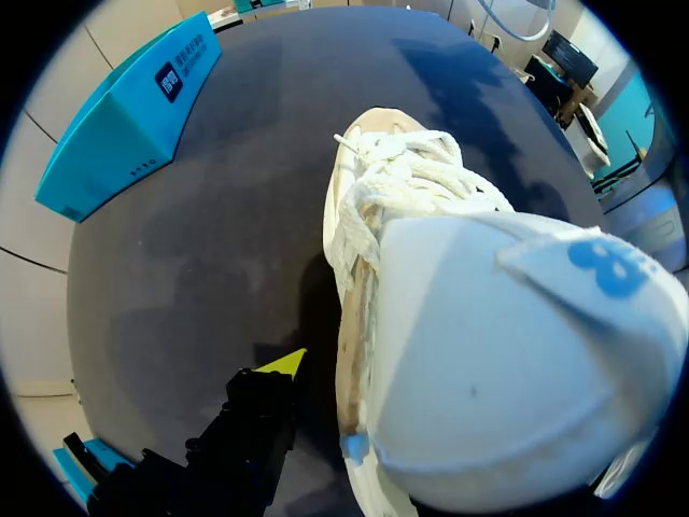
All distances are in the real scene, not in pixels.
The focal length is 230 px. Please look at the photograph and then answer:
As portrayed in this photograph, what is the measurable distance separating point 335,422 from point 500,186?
0.265 meters

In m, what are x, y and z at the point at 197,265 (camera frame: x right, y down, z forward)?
(-0.128, 0.001, 0.173)

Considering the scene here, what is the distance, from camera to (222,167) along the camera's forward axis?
0.196 metres

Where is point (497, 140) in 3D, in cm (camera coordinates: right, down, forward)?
(19.1, -15.1, 20.0)

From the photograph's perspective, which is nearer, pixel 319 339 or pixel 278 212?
pixel 319 339

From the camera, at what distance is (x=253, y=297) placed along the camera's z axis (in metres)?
0.166

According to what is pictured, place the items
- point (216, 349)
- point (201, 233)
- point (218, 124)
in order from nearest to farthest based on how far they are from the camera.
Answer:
1. point (216, 349)
2. point (201, 233)
3. point (218, 124)

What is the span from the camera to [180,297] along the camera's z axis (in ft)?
0.547

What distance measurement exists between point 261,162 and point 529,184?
296 millimetres

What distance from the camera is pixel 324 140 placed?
198 millimetres

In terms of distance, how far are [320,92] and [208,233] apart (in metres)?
0.208

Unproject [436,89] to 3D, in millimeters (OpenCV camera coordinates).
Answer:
(127, -234, 220)

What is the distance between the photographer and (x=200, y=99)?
0.233 metres

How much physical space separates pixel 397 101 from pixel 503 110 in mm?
180

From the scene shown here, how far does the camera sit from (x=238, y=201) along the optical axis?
185 mm

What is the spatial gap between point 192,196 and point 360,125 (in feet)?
0.595

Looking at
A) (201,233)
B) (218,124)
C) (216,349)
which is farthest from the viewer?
(218,124)

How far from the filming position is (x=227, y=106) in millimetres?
221

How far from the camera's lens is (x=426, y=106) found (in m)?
0.211

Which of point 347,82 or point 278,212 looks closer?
point 278,212

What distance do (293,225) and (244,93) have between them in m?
0.230

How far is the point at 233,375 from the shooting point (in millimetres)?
152
